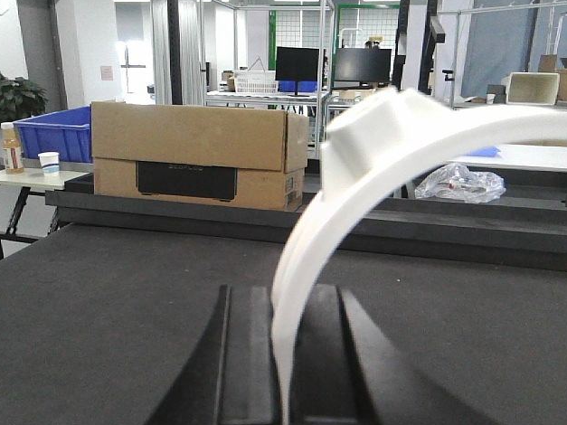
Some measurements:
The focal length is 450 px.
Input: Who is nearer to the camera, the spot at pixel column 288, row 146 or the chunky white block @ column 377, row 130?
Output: The chunky white block @ column 377, row 130
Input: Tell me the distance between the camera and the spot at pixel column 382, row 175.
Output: 0.086 m
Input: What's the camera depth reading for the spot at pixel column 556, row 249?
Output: 0.868 m
